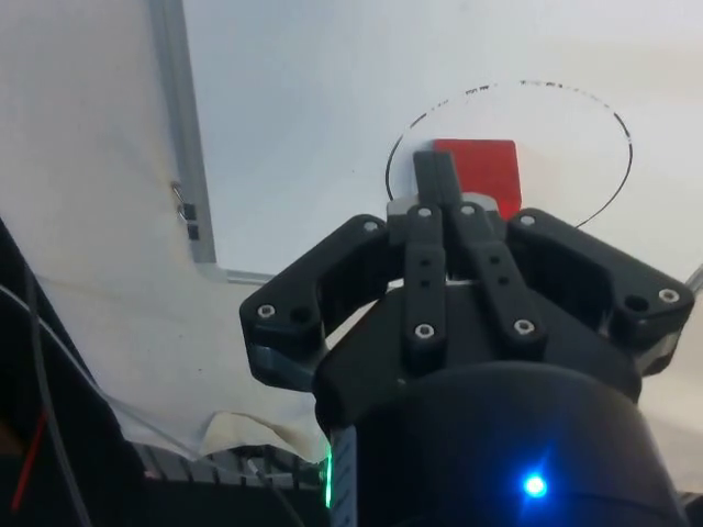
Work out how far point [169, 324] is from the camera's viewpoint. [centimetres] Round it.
64 centimetres.

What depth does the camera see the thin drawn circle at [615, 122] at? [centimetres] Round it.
39 centimetres.

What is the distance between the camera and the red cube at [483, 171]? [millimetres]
389 millimetres.

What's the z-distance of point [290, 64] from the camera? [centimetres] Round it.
37 centimetres.

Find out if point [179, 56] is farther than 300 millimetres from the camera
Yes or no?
Yes.

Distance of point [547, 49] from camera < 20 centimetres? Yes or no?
No.

